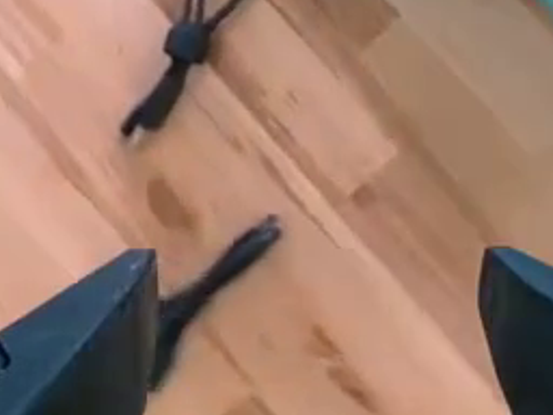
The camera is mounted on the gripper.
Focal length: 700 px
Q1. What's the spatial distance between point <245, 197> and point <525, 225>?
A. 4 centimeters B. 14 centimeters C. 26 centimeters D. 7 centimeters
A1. B. 14 centimeters

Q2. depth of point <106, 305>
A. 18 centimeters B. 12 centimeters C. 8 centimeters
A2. C. 8 centimeters

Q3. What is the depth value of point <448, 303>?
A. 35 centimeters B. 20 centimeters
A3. A. 35 centimeters

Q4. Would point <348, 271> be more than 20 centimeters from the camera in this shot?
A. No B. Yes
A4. B. Yes

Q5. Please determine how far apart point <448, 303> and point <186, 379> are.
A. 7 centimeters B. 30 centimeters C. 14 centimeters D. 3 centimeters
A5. C. 14 centimeters

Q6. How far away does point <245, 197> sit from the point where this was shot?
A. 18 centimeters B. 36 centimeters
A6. B. 36 centimeters

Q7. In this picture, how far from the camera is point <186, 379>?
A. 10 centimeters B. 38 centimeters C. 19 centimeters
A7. B. 38 centimeters

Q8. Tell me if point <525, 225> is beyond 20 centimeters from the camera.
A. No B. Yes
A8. B. Yes

